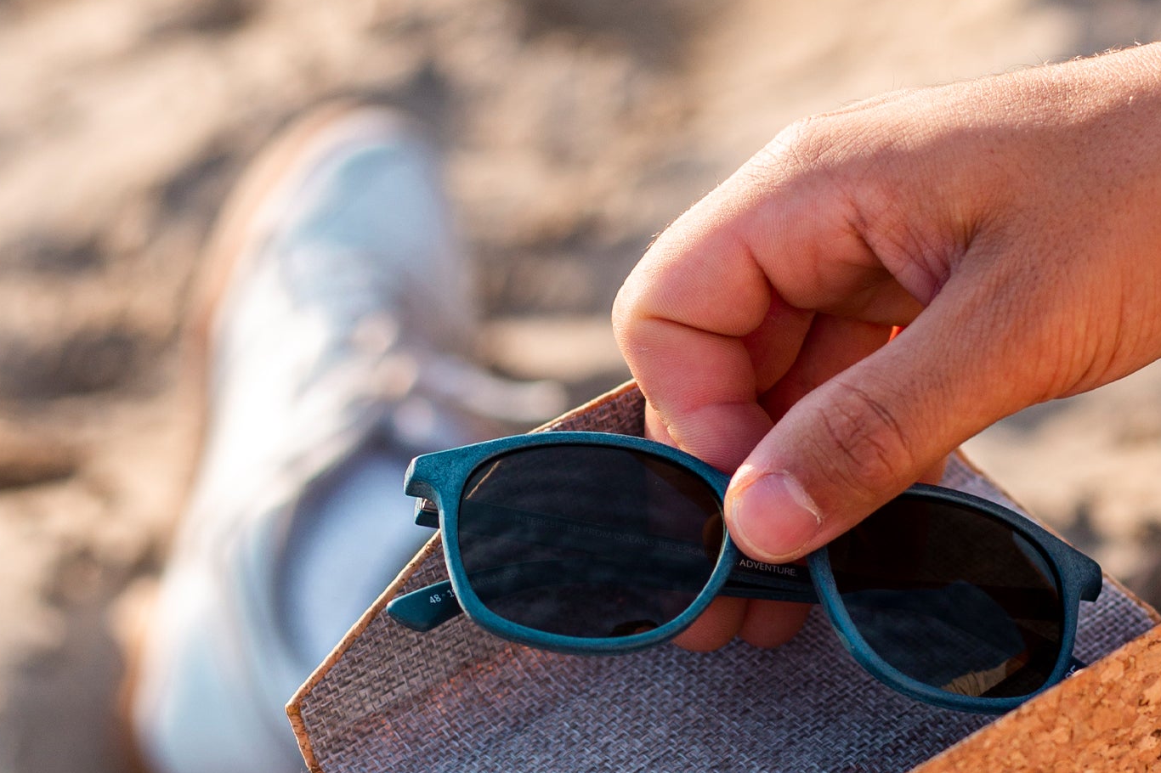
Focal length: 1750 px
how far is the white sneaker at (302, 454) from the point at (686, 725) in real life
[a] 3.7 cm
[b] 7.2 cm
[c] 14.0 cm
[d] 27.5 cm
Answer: d
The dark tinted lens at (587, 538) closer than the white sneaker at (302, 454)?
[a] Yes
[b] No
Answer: a
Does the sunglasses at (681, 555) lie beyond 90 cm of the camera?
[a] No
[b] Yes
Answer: a
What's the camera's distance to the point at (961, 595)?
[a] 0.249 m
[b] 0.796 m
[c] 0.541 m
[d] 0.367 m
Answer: d
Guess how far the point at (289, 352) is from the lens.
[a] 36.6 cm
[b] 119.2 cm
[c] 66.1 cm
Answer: c
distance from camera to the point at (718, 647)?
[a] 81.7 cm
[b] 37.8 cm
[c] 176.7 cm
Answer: b
